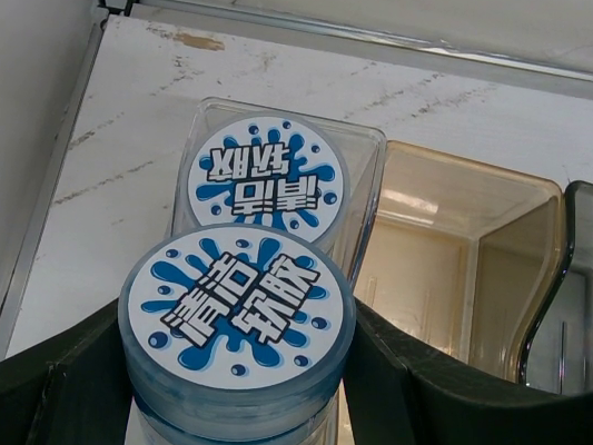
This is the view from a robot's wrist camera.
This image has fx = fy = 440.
[INFO] the amber bin located at (454,274) z-depth: 23 cm.
[INFO] range to the round blue-and-white roll located at (235,318) from gripper tips: 5 cm.
[INFO] lateral correction for the smoky grey bin located at (580,305): Right.
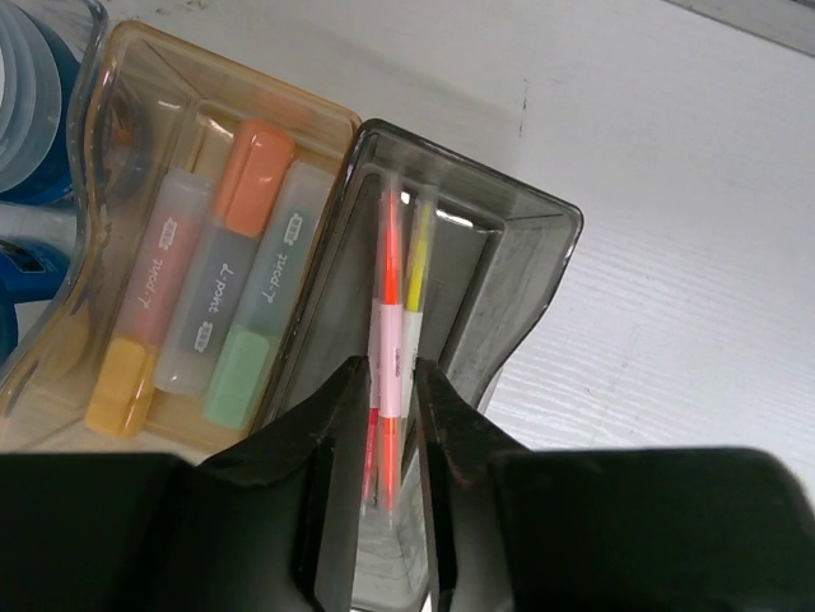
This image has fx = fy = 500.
[INFO] the smoky dark grey bin located at (535,262) z-depth: 19 cm.
[INFO] range to the orange-red pen located at (387,255) from gripper tips: 7 cm.
[INFO] lateral correction for the smoky dark grey bin located at (535,262): Right.
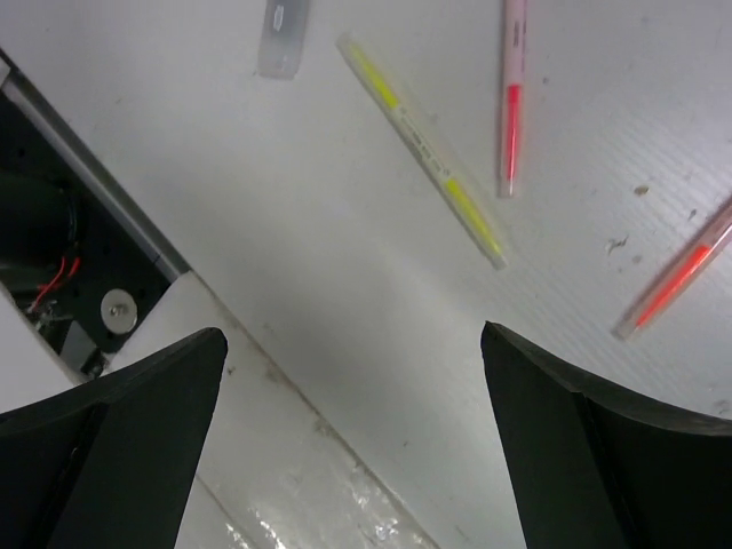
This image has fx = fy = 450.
[INFO] the yellow highlighter located at (423,149) z-depth: 24 cm.
[INFO] range to the black rail located at (105,197) from gripper tips: 24 cm.
[INFO] lateral correction for the yellow highlighter located at (423,149): Right.
